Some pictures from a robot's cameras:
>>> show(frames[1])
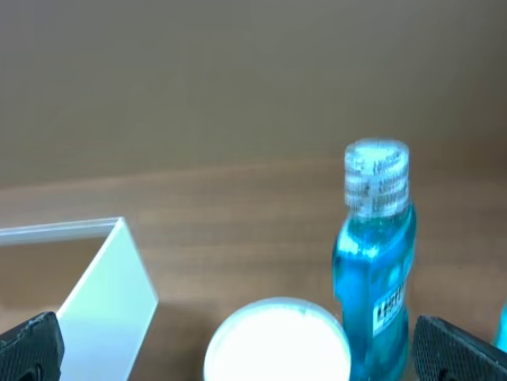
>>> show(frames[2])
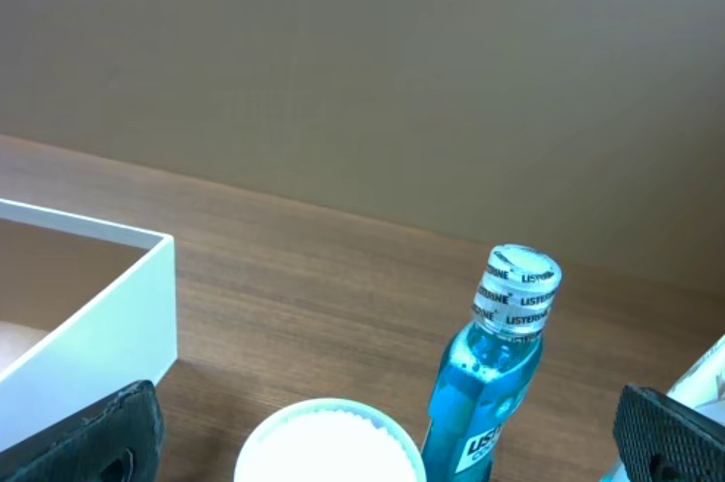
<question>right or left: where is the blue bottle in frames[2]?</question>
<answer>Right</answer>
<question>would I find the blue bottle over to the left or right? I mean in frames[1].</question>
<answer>Right</answer>
